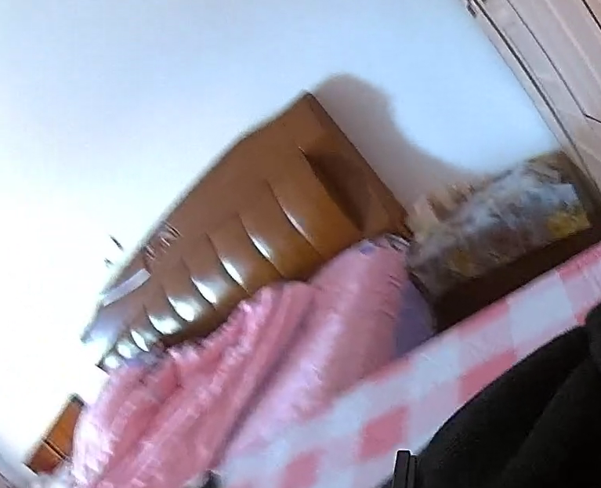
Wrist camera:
[request] How far apart, point to point, are pixel (453,84) and the brown padded headboard seen at (266,237)? Answer in feet. A rough figure will do.
[reply] Around 3 ft, point to point.
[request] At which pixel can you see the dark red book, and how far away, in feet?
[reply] I'd need a view that shows the dark red book, and this one doesn't.
[request] Locate a rumpled pink quilt with one point.
[reply] (243,370)
[request] How far is pixel (117,60) from me, looking through this camera? Answer in feet. A rough figure will do.
[reply] That's 6 ft.
